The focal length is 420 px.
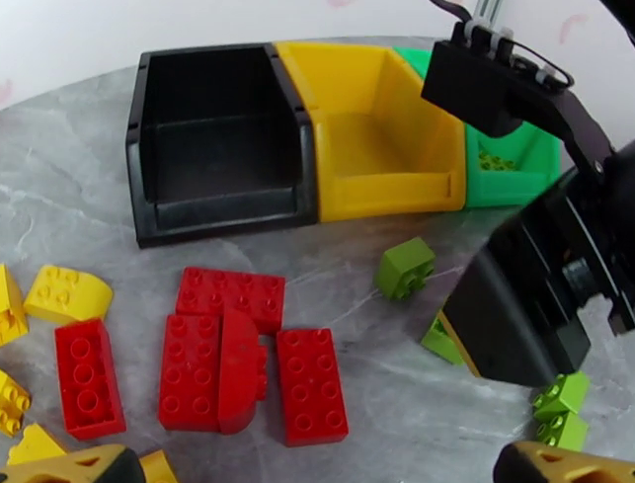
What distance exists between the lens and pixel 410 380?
0.791 ft

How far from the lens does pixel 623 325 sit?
0.391ft

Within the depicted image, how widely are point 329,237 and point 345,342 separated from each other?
8.5cm

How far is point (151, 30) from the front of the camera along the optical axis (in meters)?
0.431

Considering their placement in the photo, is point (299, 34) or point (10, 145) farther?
point (299, 34)

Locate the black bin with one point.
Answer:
(214, 146)

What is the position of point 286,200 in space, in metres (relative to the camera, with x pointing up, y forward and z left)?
(0.027, 0.269, 0.020)

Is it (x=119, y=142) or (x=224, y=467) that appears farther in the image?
(x=119, y=142)

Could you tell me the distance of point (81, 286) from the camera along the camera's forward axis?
22.7cm

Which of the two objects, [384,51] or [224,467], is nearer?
[224,467]

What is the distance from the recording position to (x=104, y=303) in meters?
0.236

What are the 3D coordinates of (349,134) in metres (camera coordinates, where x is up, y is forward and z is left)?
(0.103, 0.392, -0.030)

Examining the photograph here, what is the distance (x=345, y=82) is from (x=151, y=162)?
0.204m

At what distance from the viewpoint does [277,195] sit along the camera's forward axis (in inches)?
10.52

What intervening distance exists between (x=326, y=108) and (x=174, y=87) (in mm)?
154

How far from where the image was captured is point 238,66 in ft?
1.130

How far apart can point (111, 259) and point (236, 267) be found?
3.61 inches

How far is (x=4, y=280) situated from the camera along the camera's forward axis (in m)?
0.206
